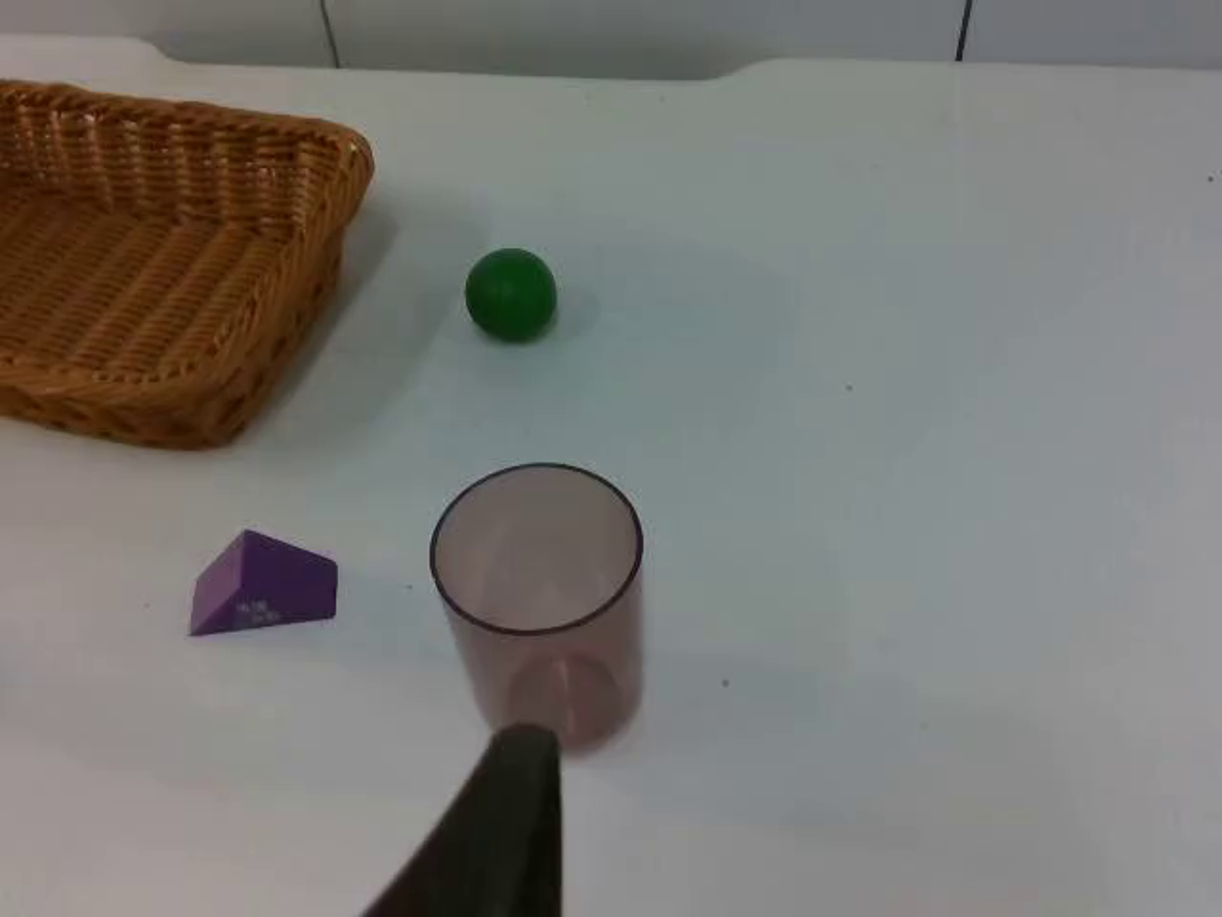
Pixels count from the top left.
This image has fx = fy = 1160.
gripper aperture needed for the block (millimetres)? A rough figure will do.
38mm.
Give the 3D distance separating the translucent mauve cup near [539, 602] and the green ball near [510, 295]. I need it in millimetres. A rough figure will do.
181mm.
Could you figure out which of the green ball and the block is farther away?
The green ball.
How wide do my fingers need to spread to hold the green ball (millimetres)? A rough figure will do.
44mm.
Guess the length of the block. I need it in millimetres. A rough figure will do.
56mm.
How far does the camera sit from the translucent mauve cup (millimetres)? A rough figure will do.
436mm.
